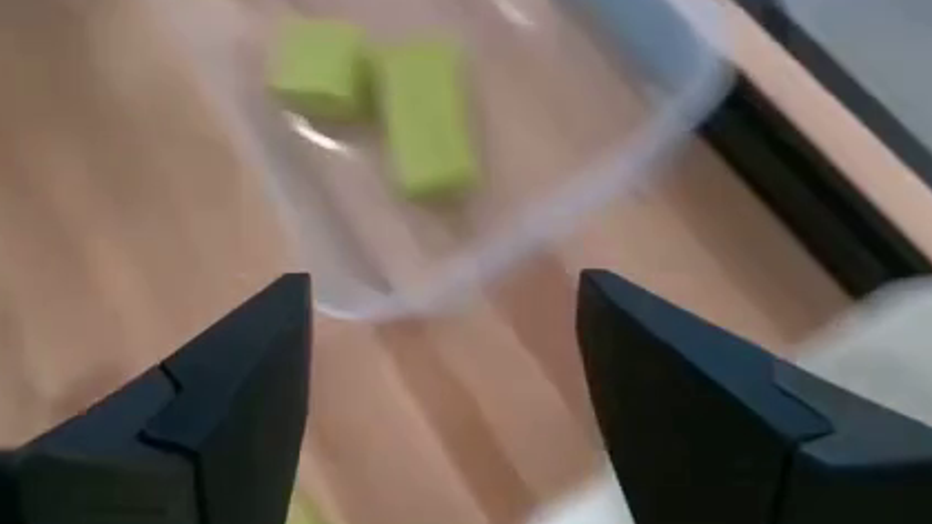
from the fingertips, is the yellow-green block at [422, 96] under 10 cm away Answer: No.
